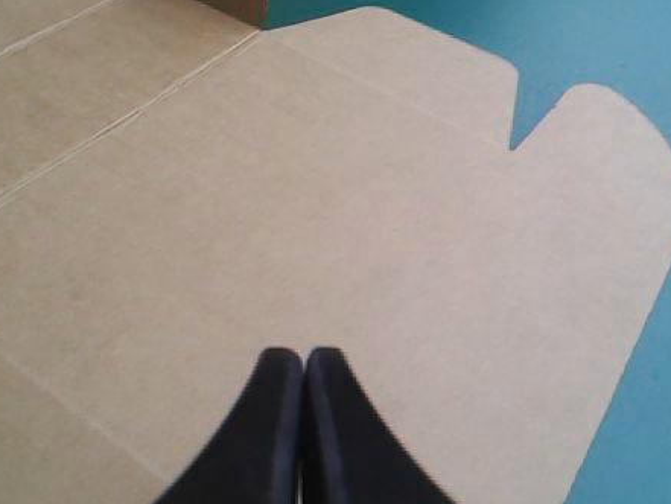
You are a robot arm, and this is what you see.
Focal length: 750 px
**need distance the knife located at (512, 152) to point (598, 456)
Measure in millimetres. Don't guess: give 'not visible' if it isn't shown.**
not visible

